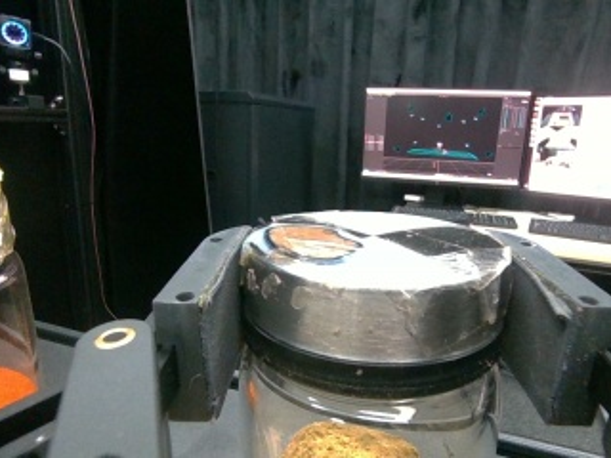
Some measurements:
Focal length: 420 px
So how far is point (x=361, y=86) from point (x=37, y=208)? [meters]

1.45 m.

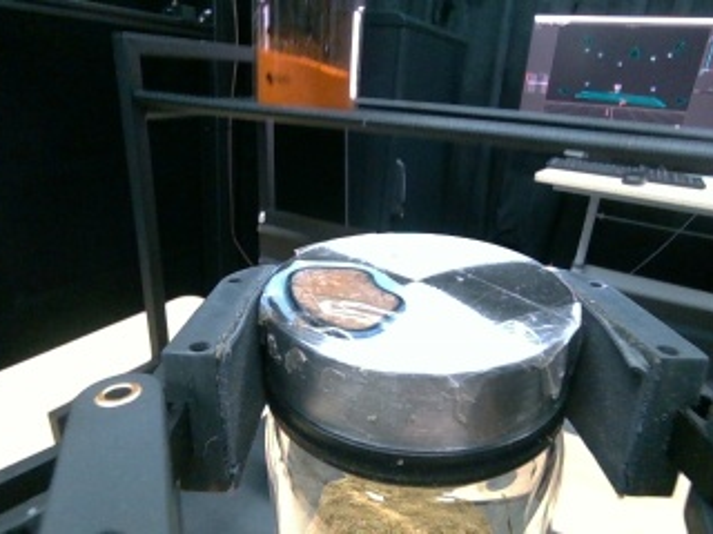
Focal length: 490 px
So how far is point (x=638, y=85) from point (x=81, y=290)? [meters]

1.90 m.

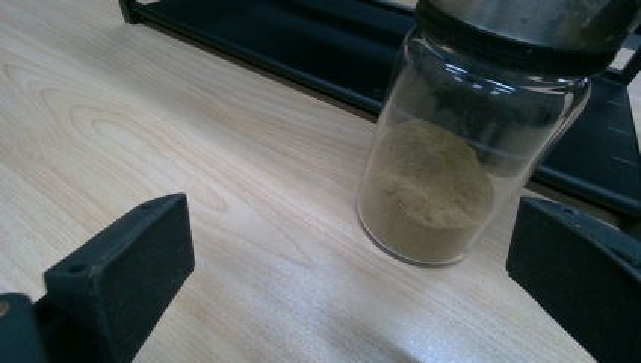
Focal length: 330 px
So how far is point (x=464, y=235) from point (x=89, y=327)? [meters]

0.12 m.

